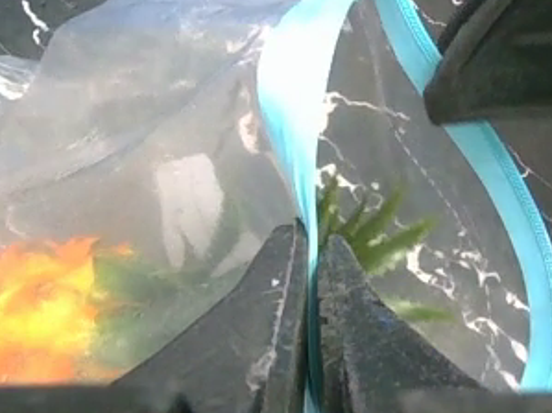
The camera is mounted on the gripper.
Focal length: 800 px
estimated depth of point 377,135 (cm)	40.7
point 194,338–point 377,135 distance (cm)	32.1
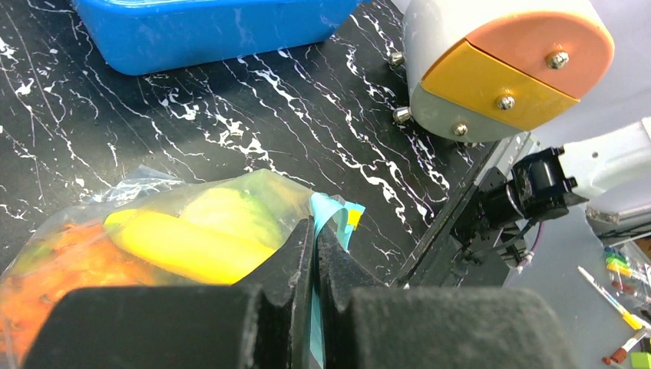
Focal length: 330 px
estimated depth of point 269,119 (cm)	43.3
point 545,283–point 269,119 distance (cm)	52.3
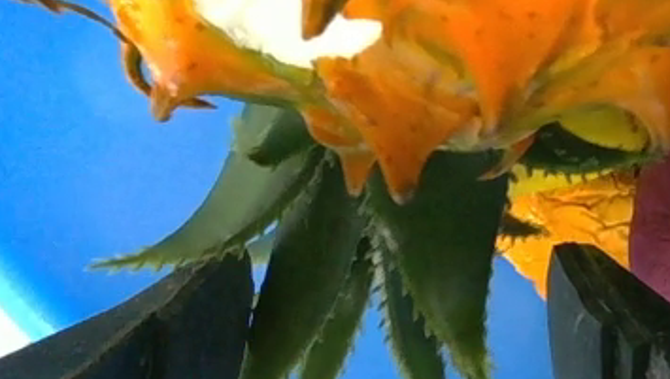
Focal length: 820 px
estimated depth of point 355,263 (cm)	13.5
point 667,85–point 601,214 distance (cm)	13.7
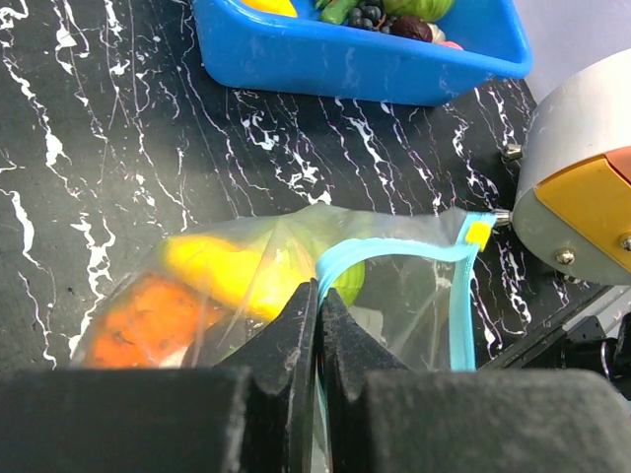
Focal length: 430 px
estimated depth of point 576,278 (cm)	55.9
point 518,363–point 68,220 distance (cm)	50.4
